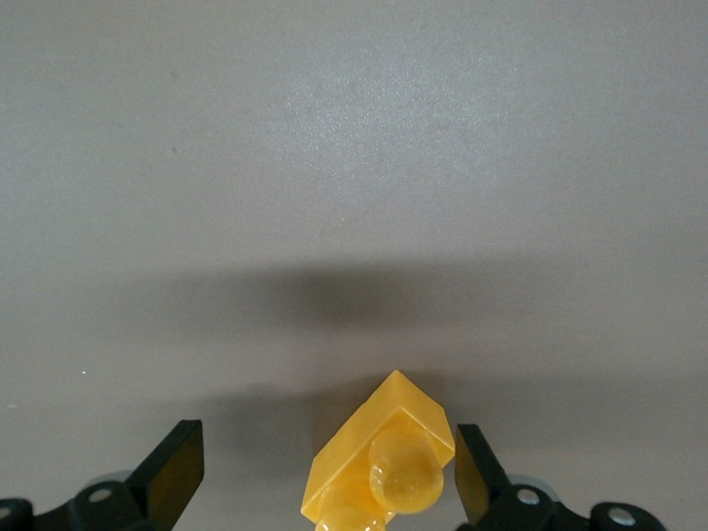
Prompt: For this image, determine the depth of the surface at (616, 357). (in metres)
Response: Around 0.194 meters.

Prompt: Where in the image can you see the block? If it isn't there, say 'None'.
Response: (382, 466)

